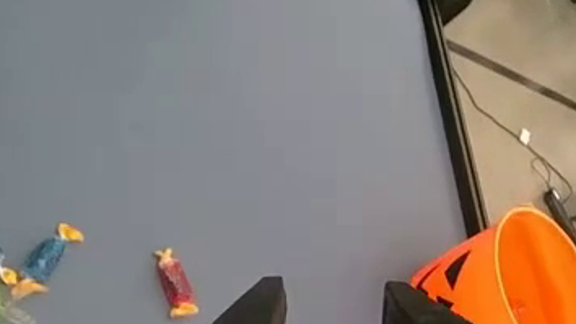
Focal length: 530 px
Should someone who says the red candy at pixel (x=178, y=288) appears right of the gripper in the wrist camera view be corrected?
yes
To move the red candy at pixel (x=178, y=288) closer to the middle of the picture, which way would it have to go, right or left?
right
